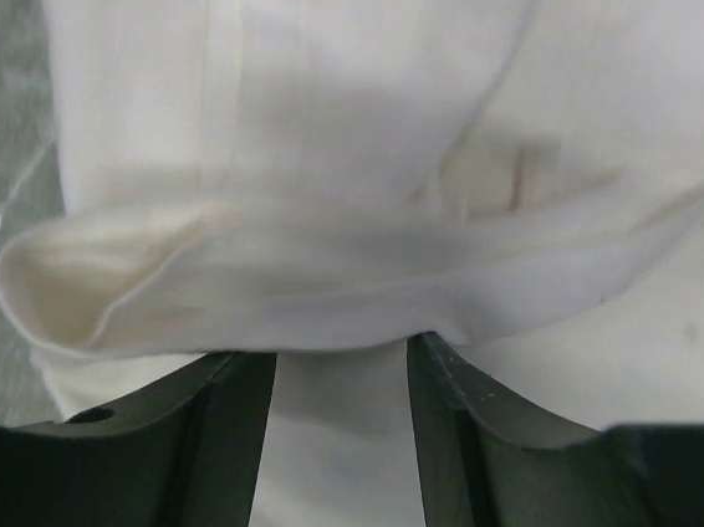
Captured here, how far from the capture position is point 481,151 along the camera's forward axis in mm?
156

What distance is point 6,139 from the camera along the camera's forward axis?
14.2cm

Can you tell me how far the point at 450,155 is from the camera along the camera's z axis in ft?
0.507

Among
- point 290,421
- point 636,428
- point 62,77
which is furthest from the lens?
point 290,421

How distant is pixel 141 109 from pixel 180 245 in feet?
0.132

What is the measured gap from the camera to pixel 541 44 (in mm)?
153

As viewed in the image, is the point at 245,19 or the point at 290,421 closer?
the point at 245,19

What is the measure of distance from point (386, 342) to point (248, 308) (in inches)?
1.72

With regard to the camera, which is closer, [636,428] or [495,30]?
[636,428]

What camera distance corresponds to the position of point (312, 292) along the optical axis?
14.8cm

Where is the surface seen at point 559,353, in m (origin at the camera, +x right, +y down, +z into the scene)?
(0.075, 0.033, 0.174)

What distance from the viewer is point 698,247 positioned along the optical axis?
17.0 cm

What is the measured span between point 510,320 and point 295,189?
83mm

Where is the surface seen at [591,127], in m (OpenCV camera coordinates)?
(0.080, -0.045, 0.160)

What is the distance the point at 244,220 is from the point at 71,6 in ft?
0.235

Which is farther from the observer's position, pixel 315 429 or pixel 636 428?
pixel 315 429

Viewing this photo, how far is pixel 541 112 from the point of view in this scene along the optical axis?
157 millimetres

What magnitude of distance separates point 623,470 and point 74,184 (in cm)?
15.4

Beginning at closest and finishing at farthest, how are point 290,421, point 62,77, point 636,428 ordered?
point 636,428 → point 62,77 → point 290,421

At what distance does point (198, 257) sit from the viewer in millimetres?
144

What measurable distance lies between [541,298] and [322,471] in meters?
0.099

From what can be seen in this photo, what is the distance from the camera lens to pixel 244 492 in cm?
11.2

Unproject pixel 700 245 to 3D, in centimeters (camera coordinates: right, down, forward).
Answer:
(12.5, -0.6, 17.0)
